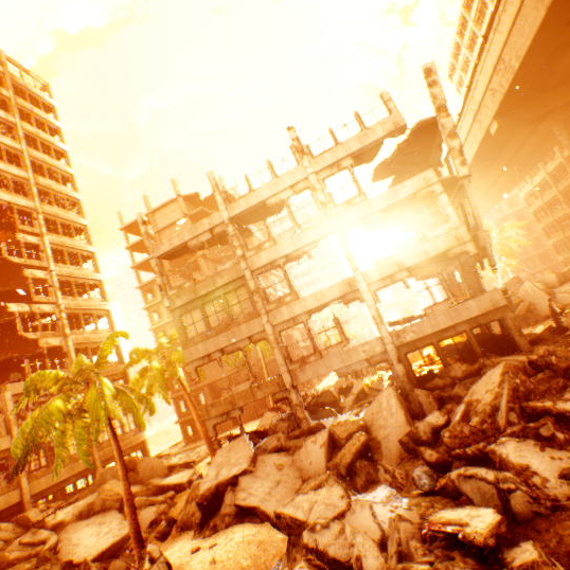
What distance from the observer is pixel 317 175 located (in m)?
16.9

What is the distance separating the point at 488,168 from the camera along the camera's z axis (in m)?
38.4

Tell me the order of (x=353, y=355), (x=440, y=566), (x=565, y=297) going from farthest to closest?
(x=565, y=297) → (x=353, y=355) → (x=440, y=566)

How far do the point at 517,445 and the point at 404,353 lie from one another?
803 cm

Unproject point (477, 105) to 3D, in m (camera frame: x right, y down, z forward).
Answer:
(15.31, -14.31, 26.41)

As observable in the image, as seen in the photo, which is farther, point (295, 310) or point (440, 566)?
point (295, 310)

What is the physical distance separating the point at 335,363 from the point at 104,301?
25.0 meters

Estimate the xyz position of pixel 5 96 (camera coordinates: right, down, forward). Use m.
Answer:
(-25.70, -17.39, 30.80)

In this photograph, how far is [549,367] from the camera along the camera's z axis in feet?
31.2

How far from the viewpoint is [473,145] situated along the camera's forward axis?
30967 millimetres

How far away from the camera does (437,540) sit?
6.05 metres

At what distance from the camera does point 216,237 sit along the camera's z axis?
18.4 metres

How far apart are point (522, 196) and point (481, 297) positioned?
2183 inches

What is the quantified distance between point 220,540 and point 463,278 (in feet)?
55.7

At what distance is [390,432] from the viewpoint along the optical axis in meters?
12.4

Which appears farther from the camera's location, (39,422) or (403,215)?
(403,215)

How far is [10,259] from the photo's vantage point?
2499cm

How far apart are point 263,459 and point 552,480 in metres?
10.7

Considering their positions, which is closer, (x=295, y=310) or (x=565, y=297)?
(x=295, y=310)

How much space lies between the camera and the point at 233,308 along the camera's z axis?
42741 millimetres

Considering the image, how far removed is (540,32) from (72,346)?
121ft

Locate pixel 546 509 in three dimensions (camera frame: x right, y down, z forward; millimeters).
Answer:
(4396, 3754, 5809)

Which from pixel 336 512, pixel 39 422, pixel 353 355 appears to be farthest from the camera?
pixel 353 355
